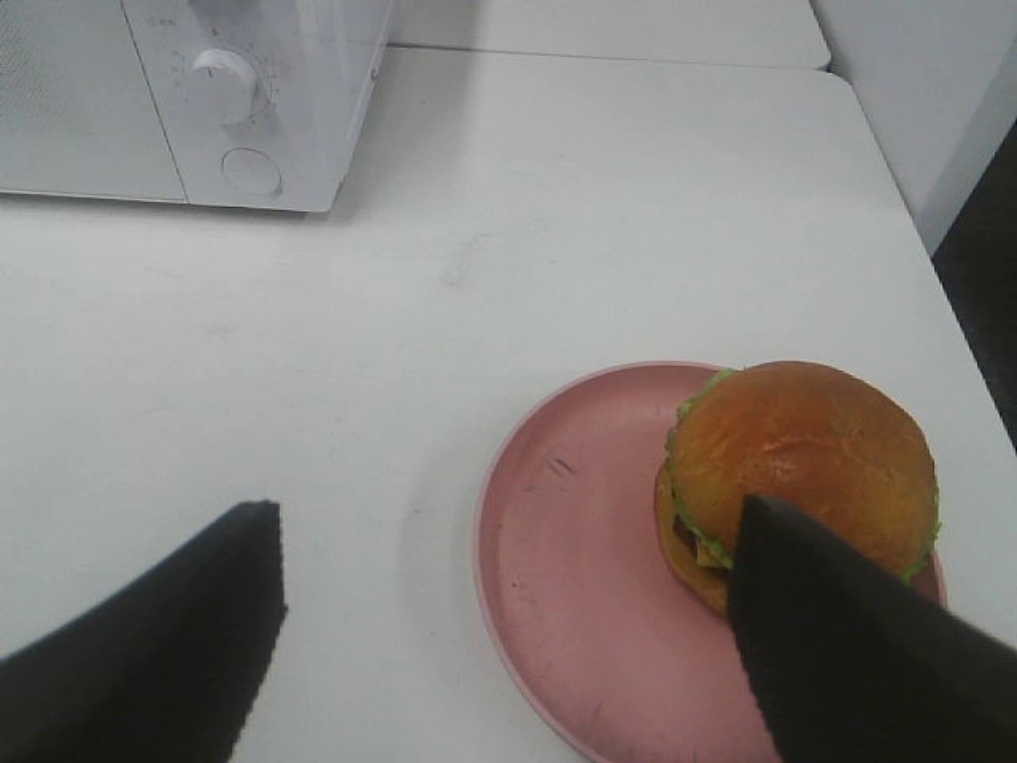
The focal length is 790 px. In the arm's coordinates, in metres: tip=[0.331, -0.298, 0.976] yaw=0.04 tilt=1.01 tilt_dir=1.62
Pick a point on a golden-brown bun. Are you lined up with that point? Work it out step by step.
Golden-brown bun: at (803, 445)
Where the gripper would land if lowered straight down: below the picture
Offset right in the picture ~ 0.111 m
Offset up in the picture ~ 0.101 m
Picture right, in the arm's axes = (cos(yaw), sin(yaw)) = (cos(0.04), sin(0.04)) = (0.999, 0.040)
Picture up, in the arm's axes = (-sin(yaw), cos(yaw)) = (-0.040, 0.999)
Move = offset right * picture right + offset up * picture up = 0.111 * (0.999, 0.040) + 0.101 * (-0.040, 0.999) = (0.107, 0.105) m
Target = tip + move = (0.331, -0.298) + (0.107, 0.105) = (0.438, -0.193) m
Length of the move = sqrt(0.107**2 + 0.105**2) = 0.150 m
Lined up (within 0.02 m)? 0.150 >= 0.02, so no
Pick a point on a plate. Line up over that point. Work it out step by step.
Plate: at (558, 539)
Where the gripper would land if lowered straight down: below the picture
Offset right in the picture ~ 0.028 m
Offset up in the picture ~ 0.113 m
Picture right, in the arm's axes = (cos(yaw), sin(yaw)) = (cos(0.04), sin(0.04)) = (0.999, 0.040)
Picture up, in the arm's axes = (-sin(yaw), cos(yaw)) = (-0.040, 0.999)
Move = offset right * picture right + offset up * picture up = 0.028 * (0.999, 0.040) + 0.113 * (-0.040, 0.999) = (0.023, 0.114) m
Target = tip + move = (0.331, -0.298) + (0.023, 0.114) = (0.354, -0.184) m
Length of the move = sqrt(0.023**2 + 0.114**2) = 0.116 m
Lined up before the move (within 0.02 m)? 0.116 >= 0.02, so no
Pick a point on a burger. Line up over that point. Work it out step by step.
Burger: at (795, 476)
Where the gripper would land if lowered straight down: below the picture
Offset right in the picture ~ 0.107 m
Offset up in the picture ~ 0.090 m
Picture right, in the arm's axes = (cos(yaw), sin(yaw)) = (cos(0.04), sin(0.04)) = (0.999, 0.040)
Picture up, in the arm's axes = (-sin(yaw), cos(yaw)) = (-0.040, 0.999)
Move = offset right * picture right + offset up * picture up = 0.107 * (0.999, 0.040) + 0.090 * (-0.040, 0.999) = (0.103, 0.094) m
Target = tip + move = (0.331, -0.298) + (0.103, 0.094) = (0.434, -0.204) m
Length of the move = sqrt(0.103**2 + 0.094**2) = 0.139 m
Lined up before the move (within 0.02 m)? 0.139 >= 0.02, so no
